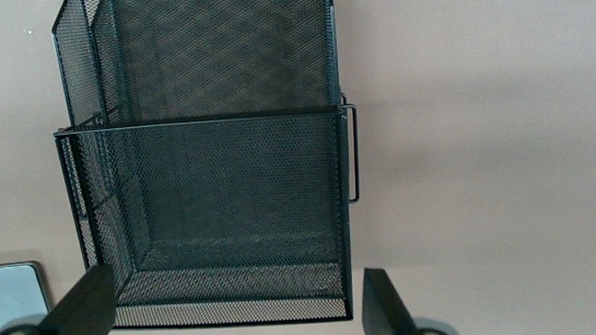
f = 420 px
The TCP must translate sideways to align with the basket at (203, 147), by three inches to the left.
The forward offset of the basket at (203, 147) from the gripper's fingertips along the gripper's pointing direction is fourteen inches.
